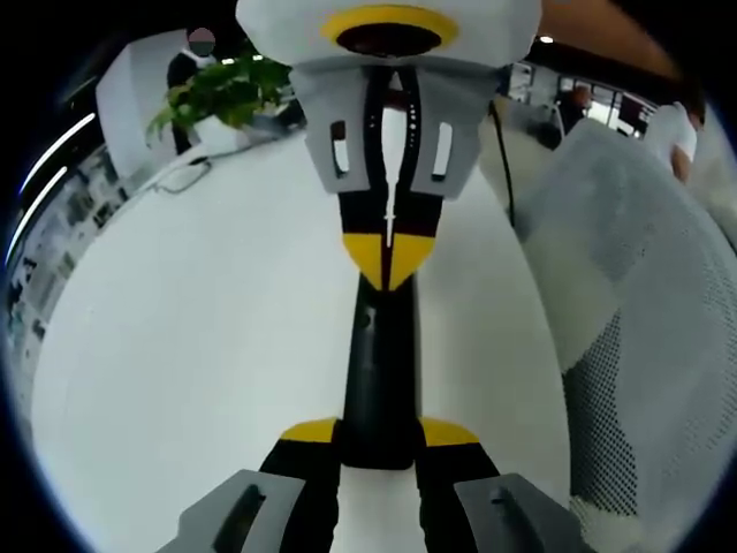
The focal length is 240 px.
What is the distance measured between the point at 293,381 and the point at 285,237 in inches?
5.63

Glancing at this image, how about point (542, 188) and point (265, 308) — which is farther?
point (542, 188)

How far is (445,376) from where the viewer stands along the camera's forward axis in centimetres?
13.8

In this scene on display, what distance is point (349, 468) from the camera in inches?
4.22

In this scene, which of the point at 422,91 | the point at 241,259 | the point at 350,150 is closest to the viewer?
the point at 422,91

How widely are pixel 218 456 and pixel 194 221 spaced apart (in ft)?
1.032

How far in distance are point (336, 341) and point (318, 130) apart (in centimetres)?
12.2

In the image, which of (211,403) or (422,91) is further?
(211,403)

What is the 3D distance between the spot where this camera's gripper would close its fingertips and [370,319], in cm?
4.3

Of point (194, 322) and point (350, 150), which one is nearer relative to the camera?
point (350, 150)

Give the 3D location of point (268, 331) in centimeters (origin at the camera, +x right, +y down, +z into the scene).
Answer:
(-8.0, 2.4, 15.9)

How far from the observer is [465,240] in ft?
0.687

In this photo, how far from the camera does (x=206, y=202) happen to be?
0.298 m

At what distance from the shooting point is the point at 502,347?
0.147 m

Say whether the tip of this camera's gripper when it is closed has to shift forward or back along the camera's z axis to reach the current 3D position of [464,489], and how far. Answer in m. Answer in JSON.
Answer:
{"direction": "back", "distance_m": 0.076}

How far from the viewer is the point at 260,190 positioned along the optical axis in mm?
292

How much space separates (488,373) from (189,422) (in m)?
0.206

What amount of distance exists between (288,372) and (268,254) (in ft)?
0.391

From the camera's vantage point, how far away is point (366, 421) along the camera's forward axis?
11.1cm

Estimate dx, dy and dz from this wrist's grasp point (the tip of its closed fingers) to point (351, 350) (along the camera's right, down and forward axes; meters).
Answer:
(-0.015, -0.020, 0.015)

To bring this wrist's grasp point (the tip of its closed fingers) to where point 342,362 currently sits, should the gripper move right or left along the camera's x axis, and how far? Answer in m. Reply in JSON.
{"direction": "left", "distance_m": 0.021}

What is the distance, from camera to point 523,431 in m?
0.112

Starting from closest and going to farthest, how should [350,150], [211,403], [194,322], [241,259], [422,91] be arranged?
[422,91] < [350,150] < [211,403] < [194,322] < [241,259]

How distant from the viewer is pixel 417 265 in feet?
0.430

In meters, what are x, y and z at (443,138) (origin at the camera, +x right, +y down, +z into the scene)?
(0.125, -0.319, 0.404)

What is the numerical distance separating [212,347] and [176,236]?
22.6 centimetres

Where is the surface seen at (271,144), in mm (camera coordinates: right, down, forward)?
(-259, -360, 448)
